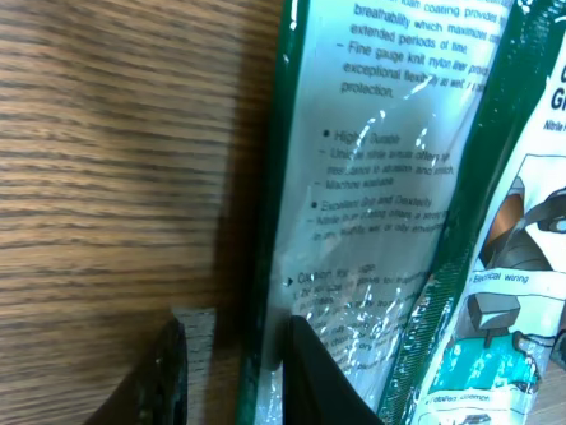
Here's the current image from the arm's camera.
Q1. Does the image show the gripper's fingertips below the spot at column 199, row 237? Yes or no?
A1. Yes

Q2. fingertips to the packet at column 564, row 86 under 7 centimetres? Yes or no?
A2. No

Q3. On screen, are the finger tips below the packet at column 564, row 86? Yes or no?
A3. Yes

